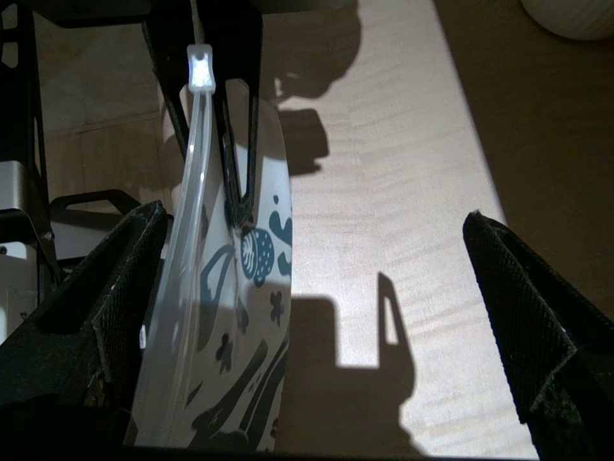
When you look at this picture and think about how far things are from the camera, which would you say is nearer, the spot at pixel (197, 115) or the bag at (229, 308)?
spot at pixel (197, 115)
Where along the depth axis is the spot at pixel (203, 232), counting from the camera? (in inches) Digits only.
4.6
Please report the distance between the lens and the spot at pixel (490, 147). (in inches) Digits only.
11.2
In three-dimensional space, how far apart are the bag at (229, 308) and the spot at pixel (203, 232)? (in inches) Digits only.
1.3
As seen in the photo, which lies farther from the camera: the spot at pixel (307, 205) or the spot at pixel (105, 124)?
spot at pixel (105, 124)
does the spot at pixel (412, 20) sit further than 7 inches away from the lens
yes
